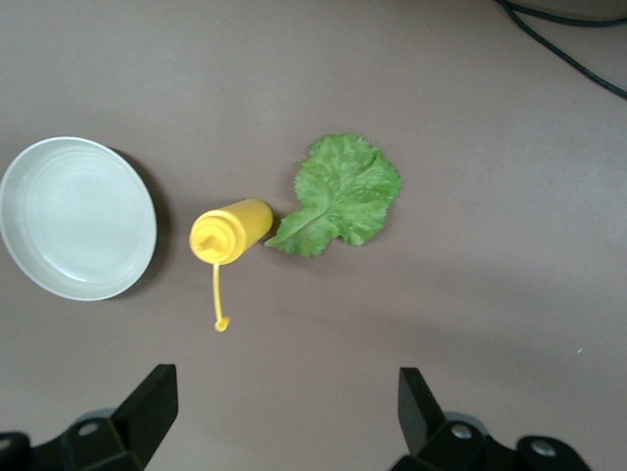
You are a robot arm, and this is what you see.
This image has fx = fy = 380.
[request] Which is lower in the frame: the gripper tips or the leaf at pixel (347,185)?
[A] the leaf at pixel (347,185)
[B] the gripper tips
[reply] [B]
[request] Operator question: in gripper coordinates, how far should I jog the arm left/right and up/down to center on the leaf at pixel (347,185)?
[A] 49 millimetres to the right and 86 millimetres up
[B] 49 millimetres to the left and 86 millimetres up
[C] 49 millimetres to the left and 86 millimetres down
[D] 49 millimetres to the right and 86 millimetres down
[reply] [A]
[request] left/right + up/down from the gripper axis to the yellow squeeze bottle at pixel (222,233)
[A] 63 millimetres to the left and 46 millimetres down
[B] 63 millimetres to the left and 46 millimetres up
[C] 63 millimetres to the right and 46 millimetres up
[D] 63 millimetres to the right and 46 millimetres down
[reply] [B]
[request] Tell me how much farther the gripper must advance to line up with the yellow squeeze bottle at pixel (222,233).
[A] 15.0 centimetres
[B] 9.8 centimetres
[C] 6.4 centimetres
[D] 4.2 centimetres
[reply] [A]
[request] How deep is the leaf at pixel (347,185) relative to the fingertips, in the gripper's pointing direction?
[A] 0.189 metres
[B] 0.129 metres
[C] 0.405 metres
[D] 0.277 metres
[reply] [D]
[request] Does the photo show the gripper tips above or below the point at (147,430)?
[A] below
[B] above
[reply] [B]
